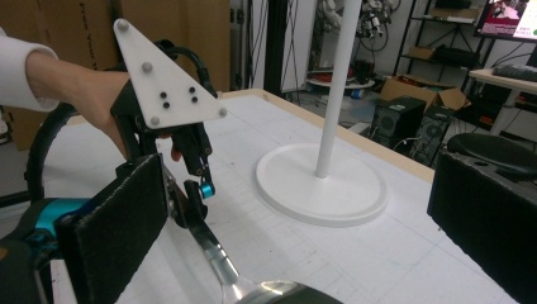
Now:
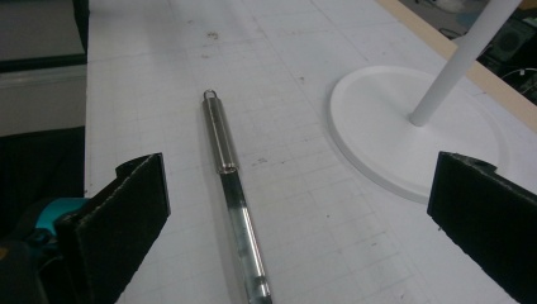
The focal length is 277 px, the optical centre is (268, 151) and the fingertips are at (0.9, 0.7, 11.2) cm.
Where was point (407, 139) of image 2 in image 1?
[316, 188]
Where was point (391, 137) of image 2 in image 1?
[305, 188]
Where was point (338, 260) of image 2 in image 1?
[284, 279]
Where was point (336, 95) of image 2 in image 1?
[259, 168]
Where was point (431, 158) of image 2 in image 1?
[337, 196]
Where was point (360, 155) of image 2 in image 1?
[285, 203]
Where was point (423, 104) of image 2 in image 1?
[320, 162]
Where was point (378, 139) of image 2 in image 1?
[296, 191]
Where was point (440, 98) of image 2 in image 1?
[327, 154]
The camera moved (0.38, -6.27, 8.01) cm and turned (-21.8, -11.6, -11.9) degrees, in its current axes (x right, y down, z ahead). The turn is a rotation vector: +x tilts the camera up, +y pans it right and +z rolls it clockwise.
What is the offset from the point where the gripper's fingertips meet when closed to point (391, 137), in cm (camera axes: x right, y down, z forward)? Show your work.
In image 1: (305, 188)
Lens distortion: small
Corrected for the turn = (305, 188) rotated by (21.8, 11.6, 11.9) degrees = (368, 94)
Disparity in y = 94 - 137 = -43 px
Pixels from centre = 94 - 151 = -57 px
Depth = (focal length * move down - pixels from centre * move ahead) / disparity = (277 * (-6.27) - (-57) * 8.01) / (-43) = (-1736.79 - (-456.57)) / (-43) = -1280.22 / (-43) = 29.8 cm
Right of the camera: about 13.4 cm
Down from the camera: about -1.6 cm
From the fingertips = (right, down, depth) - fingertips = (13.4, -1.6, 29.8) - (0.9, 0.7, 11.2) = (12.5, -2.3, 18.6) cm
Would the fingertips close on that exact spot? no
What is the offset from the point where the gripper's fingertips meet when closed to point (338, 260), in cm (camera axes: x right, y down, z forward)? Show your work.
In image 1: (284, 279)
Lens distortion: small
Corrected for the turn = (284, 279) rotated by (21.8, 11.6, 11.9) degrees = (323, 174)
Disparity in y = 174 - 260 = -86 px
Pixels from centre = 174 - 151 = 23 px
Depth = (focal length * move down - pixels from centre * move ahead) / disparity = (277 * (-6.27) - 23 * 8.01) / (-86) = (-1736.79 - 184.23) / (-86) = -1921.02 / (-86) = 22.3 cm
Right of the camera = (x - centre x) * depth / focal length = (338 - 268) * 22.3 / 277 = 5.6 cm
Down from the camera = (y - centre y) * depth / focal length = (260 - 151) * 22.3 / 277 = 8.8 cm
From the fingertips = (right, down, depth) - fingertips = (5.6, 8.8, 22.3) - (0.9, 0.7, 11.2) = (4.7, 8.1, 11.1) cm
Would the fingertips close on that exact spot? no
